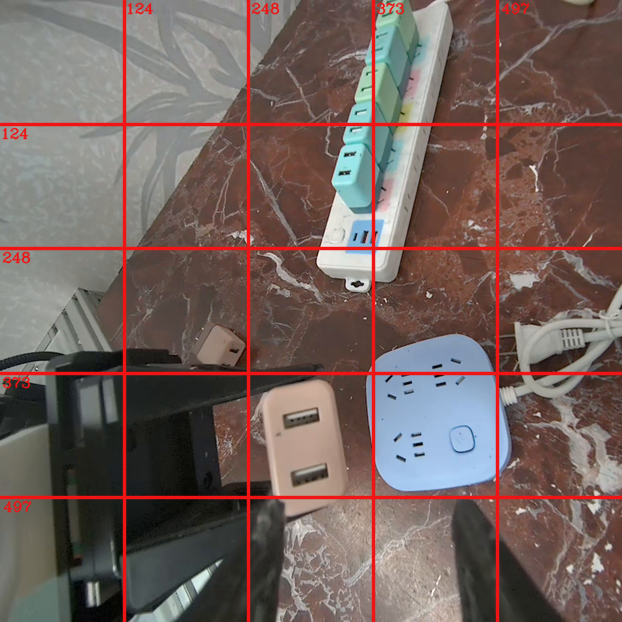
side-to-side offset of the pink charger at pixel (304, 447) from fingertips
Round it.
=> Left 2 centimeters
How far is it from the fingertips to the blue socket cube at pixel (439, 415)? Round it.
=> 17 centimeters
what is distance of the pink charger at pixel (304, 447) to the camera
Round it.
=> 12 centimeters
